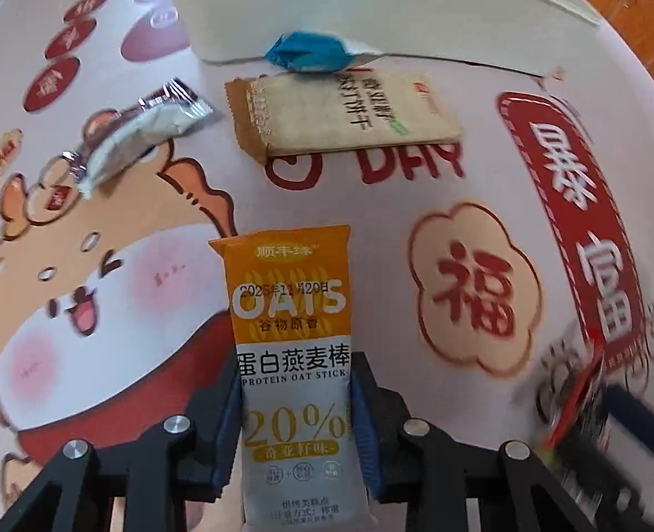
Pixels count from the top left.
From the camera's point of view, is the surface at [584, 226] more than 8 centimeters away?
yes
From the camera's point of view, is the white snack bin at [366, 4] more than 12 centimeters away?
yes
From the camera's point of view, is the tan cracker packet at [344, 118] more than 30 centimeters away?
no
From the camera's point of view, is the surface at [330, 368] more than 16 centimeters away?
no
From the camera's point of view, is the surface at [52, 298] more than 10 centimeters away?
yes
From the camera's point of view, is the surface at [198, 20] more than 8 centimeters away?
yes
